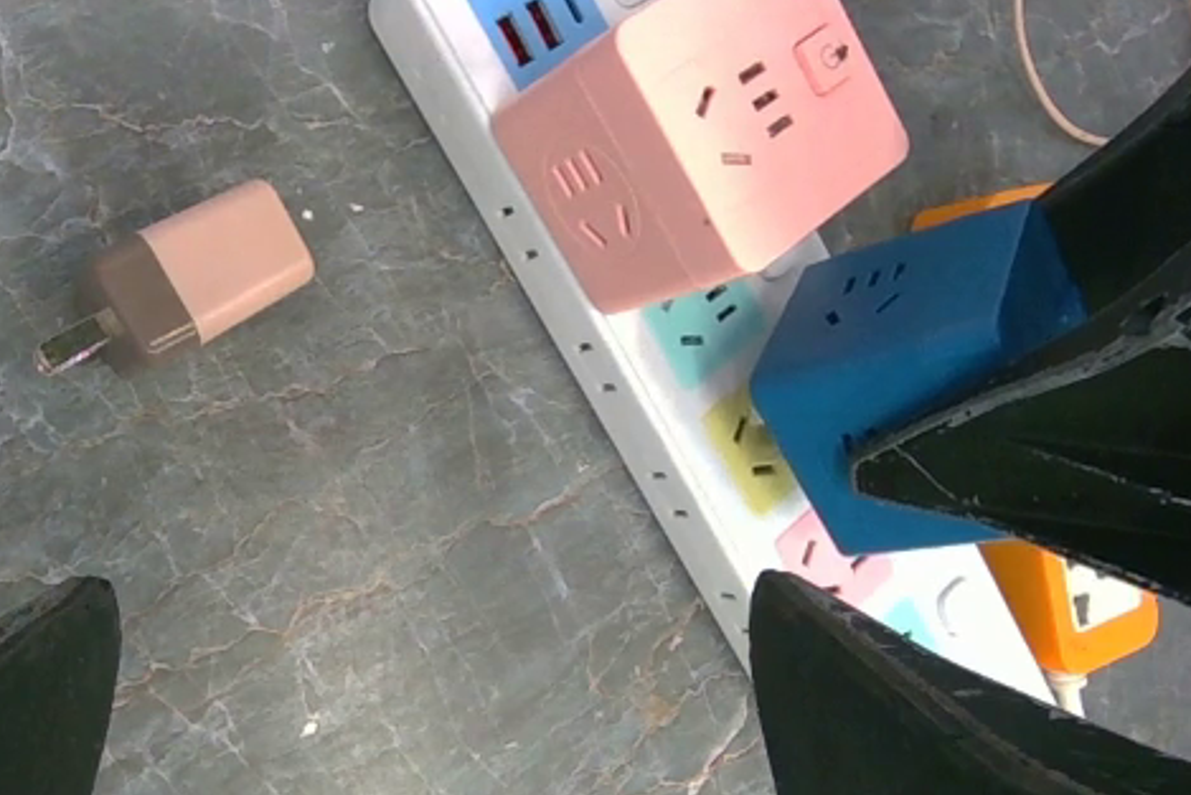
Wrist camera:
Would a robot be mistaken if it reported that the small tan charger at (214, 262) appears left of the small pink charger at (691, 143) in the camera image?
No
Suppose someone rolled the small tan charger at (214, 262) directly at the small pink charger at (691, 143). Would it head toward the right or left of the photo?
Right
